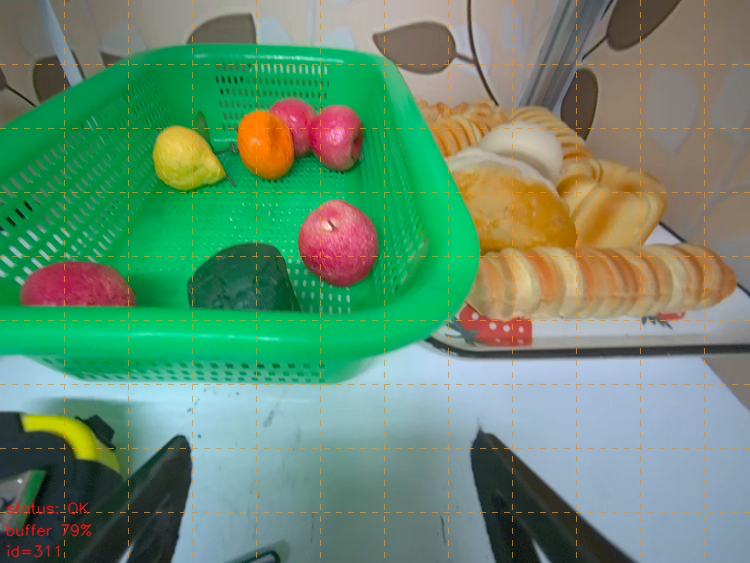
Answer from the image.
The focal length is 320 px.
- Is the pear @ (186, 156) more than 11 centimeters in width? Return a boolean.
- False
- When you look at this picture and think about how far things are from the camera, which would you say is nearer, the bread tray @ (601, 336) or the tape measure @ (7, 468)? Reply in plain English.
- Weighing the bread tray @ (601, 336) against the tape measure @ (7, 468) for camera distance, the nearer is the tape measure.
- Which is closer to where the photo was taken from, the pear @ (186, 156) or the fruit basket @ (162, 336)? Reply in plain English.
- Between the pear @ (186, 156) and the fruit basket @ (162, 336), the lens is nearest to the fruit basket.
